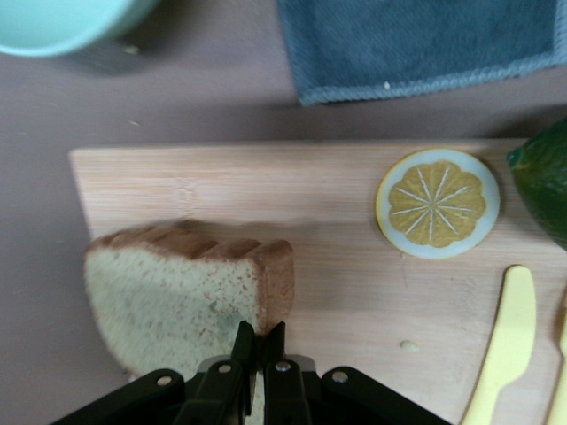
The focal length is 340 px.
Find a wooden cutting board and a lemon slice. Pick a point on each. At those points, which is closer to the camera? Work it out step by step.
Wooden cutting board: pixel (368, 297), depth ≈ 19.9 cm
Lemon slice: pixel (438, 199), depth ≈ 16.9 cm
Comparison: 16.9 < 19.9
Closer to the camera: lemon slice
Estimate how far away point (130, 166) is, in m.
0.196
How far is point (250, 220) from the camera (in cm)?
19.4
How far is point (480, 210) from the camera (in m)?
0.168
